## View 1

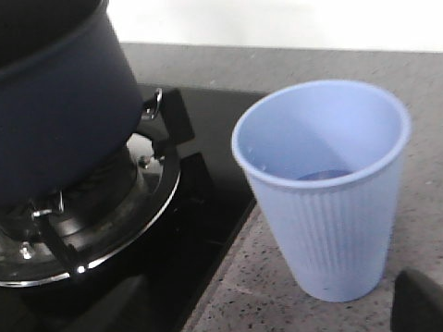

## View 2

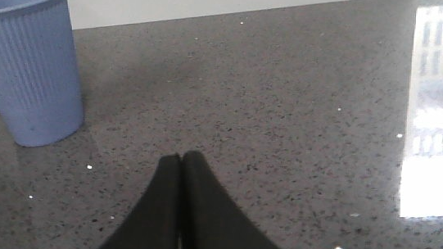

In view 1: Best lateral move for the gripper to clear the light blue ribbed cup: left.
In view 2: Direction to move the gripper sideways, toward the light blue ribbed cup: left.
